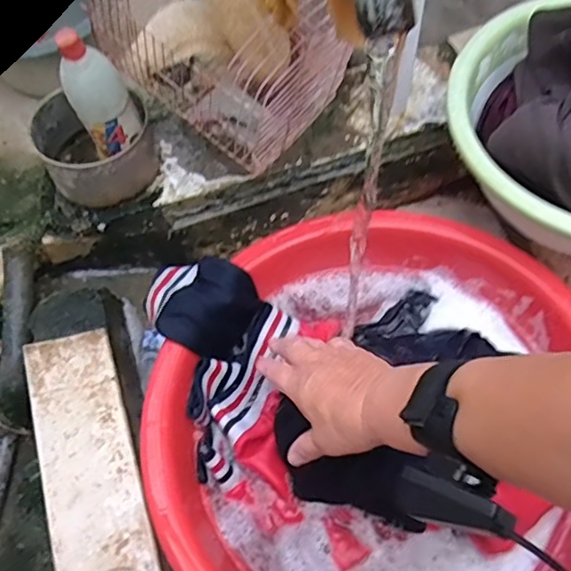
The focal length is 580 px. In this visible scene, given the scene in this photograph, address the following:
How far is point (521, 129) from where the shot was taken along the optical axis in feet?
1.873

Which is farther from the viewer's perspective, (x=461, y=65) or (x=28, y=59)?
(x=28, y=59)

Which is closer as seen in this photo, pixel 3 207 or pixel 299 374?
pixel 299 374

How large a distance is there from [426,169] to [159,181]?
36.6 cm

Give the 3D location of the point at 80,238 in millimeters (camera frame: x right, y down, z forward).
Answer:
(-262, -60, 738)

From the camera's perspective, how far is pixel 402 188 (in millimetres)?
818

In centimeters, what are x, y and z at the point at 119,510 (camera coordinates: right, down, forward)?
(-15.8, 21.4, 55.1)

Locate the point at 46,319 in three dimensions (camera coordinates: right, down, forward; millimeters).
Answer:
(-273, 39, 661)

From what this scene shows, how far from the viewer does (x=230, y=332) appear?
63.3 centimetres

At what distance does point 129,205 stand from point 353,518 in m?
0.434

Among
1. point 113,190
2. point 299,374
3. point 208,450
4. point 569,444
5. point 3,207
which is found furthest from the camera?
point 3,207

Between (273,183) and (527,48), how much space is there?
32.8 centimetres

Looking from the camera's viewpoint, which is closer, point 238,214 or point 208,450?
point 208,450

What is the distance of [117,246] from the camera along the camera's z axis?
758 mm

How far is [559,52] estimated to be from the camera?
1.986ft

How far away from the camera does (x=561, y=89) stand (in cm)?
61.6

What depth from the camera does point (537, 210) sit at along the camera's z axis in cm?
55.2

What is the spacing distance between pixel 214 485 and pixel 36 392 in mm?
211

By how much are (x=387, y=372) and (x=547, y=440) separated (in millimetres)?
164

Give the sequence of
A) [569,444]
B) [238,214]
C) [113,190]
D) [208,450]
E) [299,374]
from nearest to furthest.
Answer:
[569,444]
[299,374]
[208,450]
[113,190]
[238,214]

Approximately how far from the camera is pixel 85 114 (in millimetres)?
630

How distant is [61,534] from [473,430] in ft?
1.333

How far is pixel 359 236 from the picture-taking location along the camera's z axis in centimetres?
42.0
